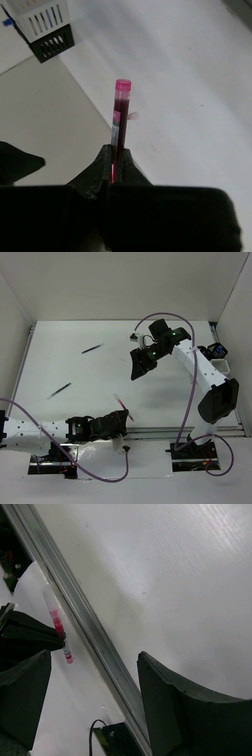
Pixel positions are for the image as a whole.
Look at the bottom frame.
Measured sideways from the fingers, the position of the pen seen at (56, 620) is 4.9 cm to the left.
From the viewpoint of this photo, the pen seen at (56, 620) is 25.2 cm away.
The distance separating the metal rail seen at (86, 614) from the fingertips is 27.9 cm.
